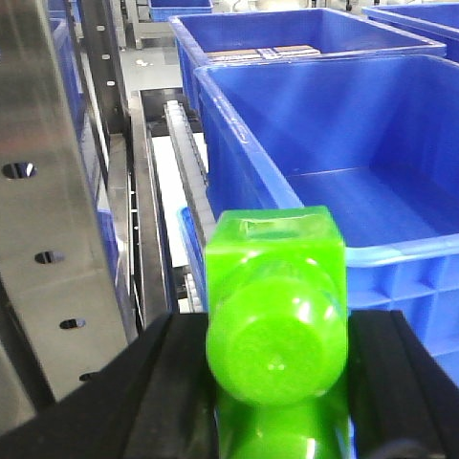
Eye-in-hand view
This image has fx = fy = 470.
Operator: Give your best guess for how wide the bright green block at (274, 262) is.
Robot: 27mm
